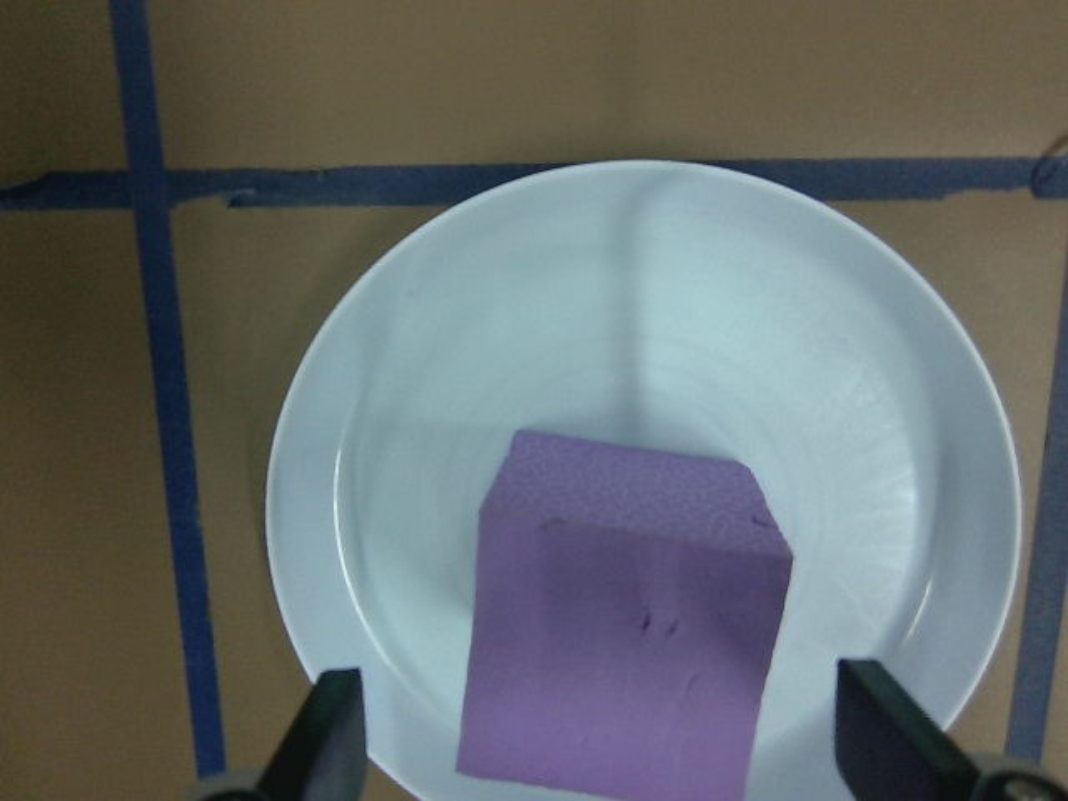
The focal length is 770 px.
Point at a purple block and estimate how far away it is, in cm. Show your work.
Location: (626, 636)
Opposite edges: (474, 600), (774, 644)
Size in pixels = sqrt((774 - 474)^2 + (644 - 600)^2) = 303 px
Real size ≈ 6.0 cm
Distance = focal length * real size / size in pixels = 770 * 6.0 / 303 = 15.2 cm
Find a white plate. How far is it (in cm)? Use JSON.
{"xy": [501, 334], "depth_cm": 20.5}
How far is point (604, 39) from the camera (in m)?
0.19
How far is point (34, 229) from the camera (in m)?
0.21
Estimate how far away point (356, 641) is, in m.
0.22
